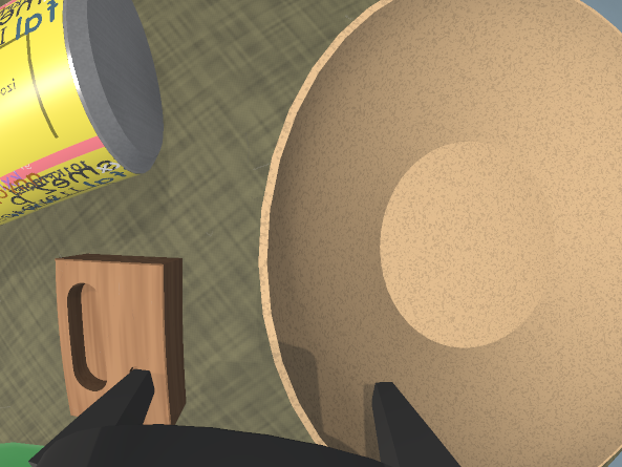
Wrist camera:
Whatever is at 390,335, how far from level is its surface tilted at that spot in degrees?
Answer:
Around 49 deg.
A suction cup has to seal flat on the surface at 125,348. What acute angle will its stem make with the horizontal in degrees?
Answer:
Around 90 deg.
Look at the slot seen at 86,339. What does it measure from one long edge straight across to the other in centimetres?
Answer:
Around 1.5 centimetres.
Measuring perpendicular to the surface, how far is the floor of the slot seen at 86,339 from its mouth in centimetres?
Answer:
Around 1.1 centimetres.
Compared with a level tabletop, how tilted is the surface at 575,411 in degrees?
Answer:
Around 57 deg.
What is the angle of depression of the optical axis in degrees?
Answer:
Around 85 deg.
